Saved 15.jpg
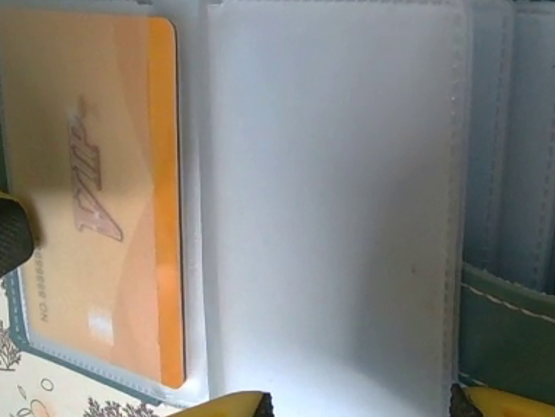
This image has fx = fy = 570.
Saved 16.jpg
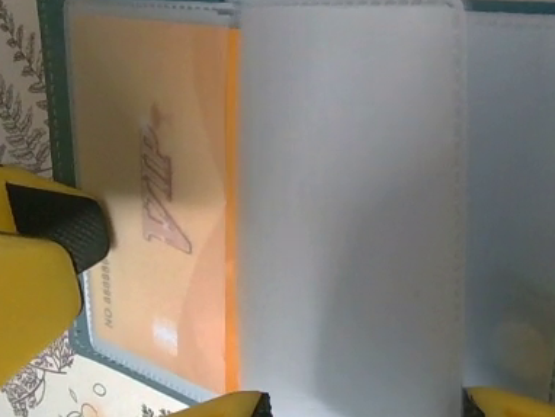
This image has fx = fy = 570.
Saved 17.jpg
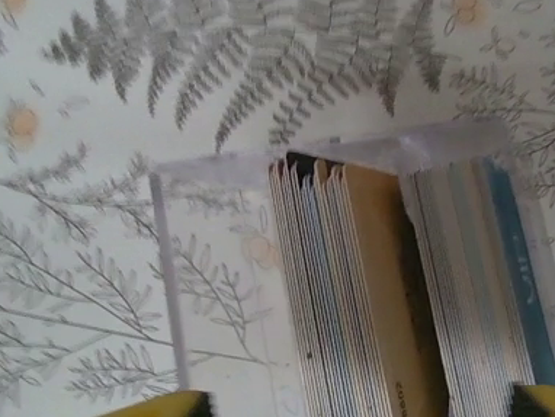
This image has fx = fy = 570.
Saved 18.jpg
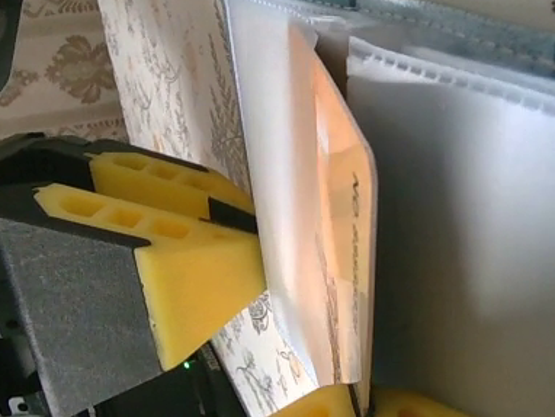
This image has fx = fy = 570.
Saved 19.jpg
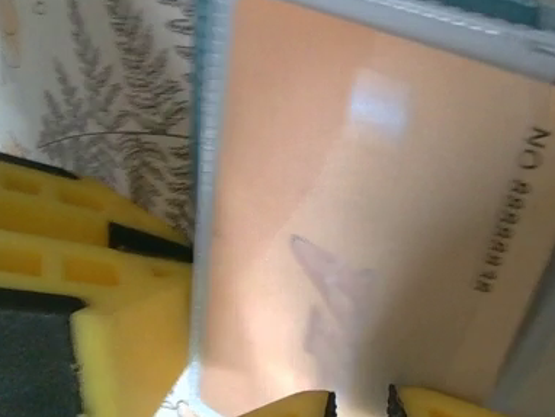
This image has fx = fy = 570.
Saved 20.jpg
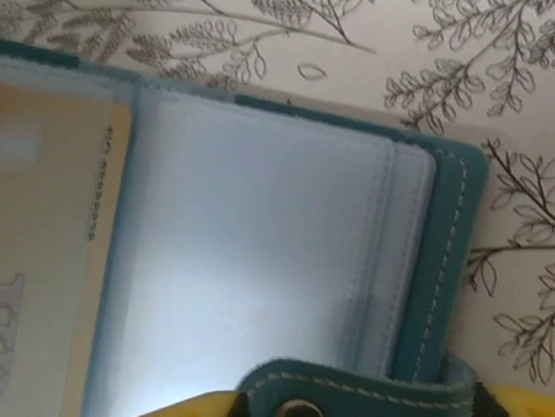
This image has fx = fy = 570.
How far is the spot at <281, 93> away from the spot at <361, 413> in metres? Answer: Somewhere around 0.071 meters.
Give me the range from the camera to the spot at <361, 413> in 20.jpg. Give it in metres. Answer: Around 0.087 meters.
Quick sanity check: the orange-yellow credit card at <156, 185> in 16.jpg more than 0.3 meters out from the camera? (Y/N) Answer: N
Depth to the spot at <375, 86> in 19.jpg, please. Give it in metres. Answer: The spot at <375, 86> in 19.jpg sits about 0.074 meters away.
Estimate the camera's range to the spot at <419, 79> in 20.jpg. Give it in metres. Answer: Looks like 0.113 meters.
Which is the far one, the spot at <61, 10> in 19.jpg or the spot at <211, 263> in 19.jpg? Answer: The spot at <61, 10> in 19.jpg is deeper.
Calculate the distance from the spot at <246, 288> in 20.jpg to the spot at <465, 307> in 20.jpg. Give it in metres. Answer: 0.046 meters
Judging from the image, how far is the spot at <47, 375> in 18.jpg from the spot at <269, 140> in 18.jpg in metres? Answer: It comes to 0.087 meters.
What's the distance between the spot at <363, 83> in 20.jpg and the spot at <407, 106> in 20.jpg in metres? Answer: ~0.011 meters
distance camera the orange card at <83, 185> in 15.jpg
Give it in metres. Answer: The orange card at <83, 185> in 15.jpg sits about 0.141 meters away.
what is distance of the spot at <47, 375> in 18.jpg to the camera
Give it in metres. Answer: Looks like 0.155 meters.
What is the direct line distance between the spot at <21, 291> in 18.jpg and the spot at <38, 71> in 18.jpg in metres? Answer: Approximately 0.497 meters.
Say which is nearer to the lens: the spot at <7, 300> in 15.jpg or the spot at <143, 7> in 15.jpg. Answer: The spot at <143, 7> in 15.jpg, by the look of it.
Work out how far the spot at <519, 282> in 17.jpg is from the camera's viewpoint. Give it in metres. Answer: Looks like 0.144 meters.
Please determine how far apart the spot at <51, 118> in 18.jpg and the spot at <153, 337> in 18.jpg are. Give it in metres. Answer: I get 0.513 meters.
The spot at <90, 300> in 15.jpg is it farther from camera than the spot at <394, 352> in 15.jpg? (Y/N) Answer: Y
